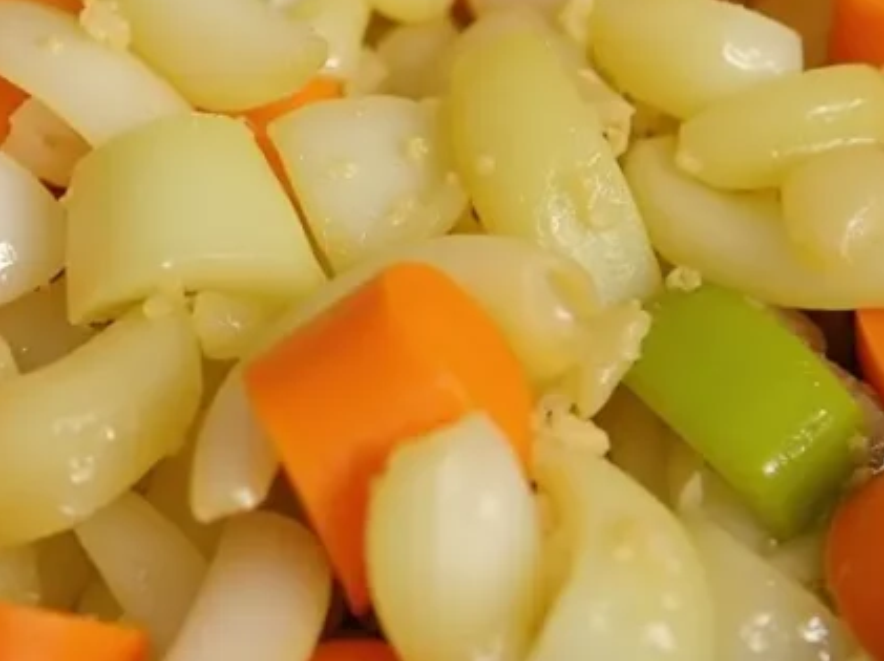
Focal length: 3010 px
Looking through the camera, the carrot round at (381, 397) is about 25.2 cm away.
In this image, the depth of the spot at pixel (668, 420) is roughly 27.8 cm.
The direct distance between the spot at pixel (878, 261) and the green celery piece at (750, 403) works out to 1.9 cm.
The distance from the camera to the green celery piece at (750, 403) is 27.4 cm.
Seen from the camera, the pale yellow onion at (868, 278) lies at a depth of 28.0 cm.
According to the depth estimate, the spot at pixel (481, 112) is 28.5 cm from the camera.
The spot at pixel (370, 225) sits 28.5 cm from the camera.
